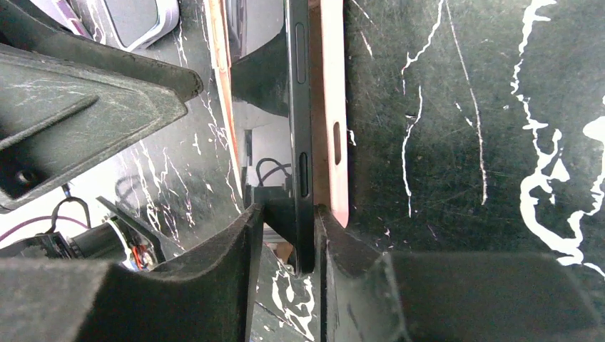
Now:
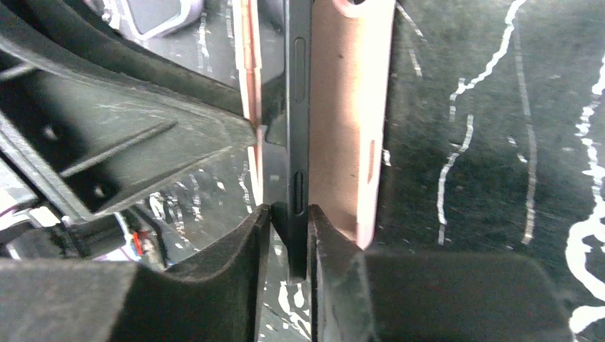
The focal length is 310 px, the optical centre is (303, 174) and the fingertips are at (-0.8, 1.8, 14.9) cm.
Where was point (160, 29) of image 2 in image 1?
[142, 40]
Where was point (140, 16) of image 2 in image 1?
[122, 30]
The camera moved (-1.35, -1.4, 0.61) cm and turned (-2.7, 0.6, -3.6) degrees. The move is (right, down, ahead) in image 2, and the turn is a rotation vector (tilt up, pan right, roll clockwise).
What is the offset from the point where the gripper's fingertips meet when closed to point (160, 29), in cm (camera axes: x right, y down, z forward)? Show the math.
In image 1: (142, 40)
Lens distortion: small
Without the rotation = (142, 40) rotated by (2.7, -0.6, 3.6) degrees = (144, 11)
Disparity in y = 11 - 29 = -18 px
Pixels from centre = 11 - 174 = -163 px
Depth = (focal length × move down - pixels from centre × move ahead) / disparity = (310 × (-1.4) - (-163) × 0.61) / (-18) = (-434 - (-99.43)) / (-18) = -334.57 / (-18) = 18.6 cm
Right of the camera = (x - centre x) × depth / focal length = (160 - 303) × 18.6 / 310 = -8.6 cm
Down from the camera = (y - centre y) × depth / focal length = (29 - 174) × 18.6 / 310 = -8.7 cm
From the fingertips = (right, down, depth) - fingertips = (-8.6, -8.7, 18.6) - (-0.8, 1.8, 14.9) = (-7.8, -10.5, 3.7) cm
Between the fingers? no
